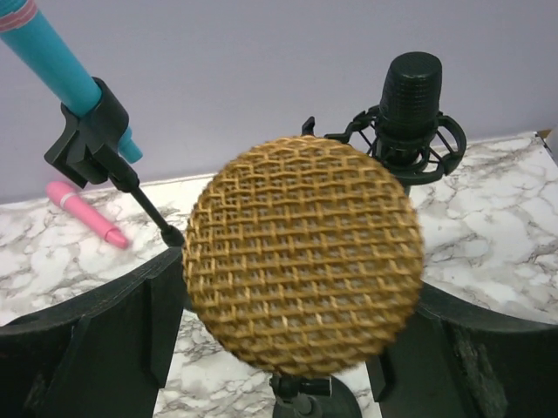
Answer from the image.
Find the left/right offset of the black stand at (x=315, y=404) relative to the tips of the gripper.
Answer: That's 1.4 inches to the right.
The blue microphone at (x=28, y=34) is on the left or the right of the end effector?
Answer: From what I can see, left.
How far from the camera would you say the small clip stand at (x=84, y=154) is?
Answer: Around 10.8 inches.
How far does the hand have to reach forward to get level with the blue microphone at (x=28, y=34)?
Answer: Estimated 6.5 inches.
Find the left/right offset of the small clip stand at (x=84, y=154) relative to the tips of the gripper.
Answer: That's 6.0 inches to the left.
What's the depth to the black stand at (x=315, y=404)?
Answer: It's 11.9 inches away.
